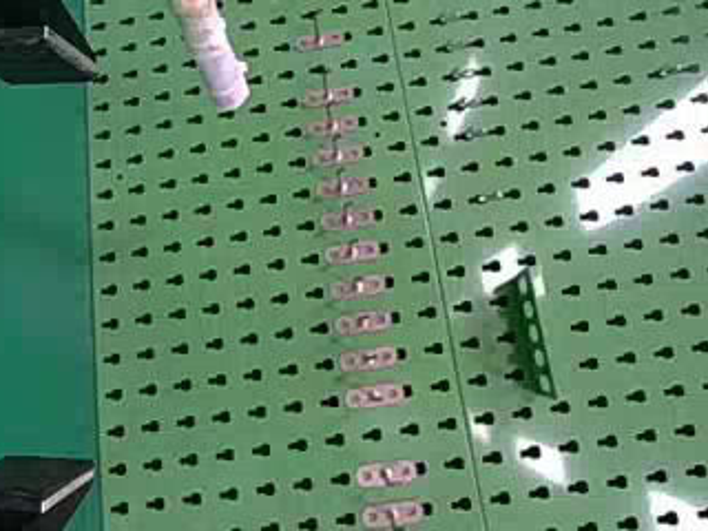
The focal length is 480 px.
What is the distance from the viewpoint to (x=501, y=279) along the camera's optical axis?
0.673 metres

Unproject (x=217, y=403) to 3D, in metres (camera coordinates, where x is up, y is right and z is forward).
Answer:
(-0.190, -0.187, 0.647)

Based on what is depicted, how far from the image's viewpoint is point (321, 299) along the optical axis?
2.206 ft

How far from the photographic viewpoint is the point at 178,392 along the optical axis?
652 millimetres

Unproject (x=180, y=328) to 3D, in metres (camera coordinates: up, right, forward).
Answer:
(-0.090, -0.248, 0.670)

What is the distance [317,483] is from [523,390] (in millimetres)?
298

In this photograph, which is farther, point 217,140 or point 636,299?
point 217,140

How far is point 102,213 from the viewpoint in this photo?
2.327 ft

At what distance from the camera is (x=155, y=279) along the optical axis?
68.6cm

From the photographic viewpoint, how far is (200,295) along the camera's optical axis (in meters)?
0.679

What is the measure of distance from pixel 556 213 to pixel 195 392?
22.26 inches

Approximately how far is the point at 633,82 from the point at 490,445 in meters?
0.571

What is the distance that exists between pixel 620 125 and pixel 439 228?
0.311m

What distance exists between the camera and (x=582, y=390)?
0.639 meters

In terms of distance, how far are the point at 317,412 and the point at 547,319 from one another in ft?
1.042

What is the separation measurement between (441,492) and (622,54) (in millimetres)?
690

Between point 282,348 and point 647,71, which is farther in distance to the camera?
point 647,71

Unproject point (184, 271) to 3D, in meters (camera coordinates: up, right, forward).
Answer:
(-0.008, -0.247, 0.687)

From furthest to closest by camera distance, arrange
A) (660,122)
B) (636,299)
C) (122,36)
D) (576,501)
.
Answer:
(122,36) → (660,122) → (636,299) → (576,501)

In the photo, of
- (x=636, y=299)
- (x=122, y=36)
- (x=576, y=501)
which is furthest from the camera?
(x=122, y=36)

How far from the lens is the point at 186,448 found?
0.636 metres

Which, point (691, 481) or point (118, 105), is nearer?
point (691, 481)

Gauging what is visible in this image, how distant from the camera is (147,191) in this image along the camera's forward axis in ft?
2.343
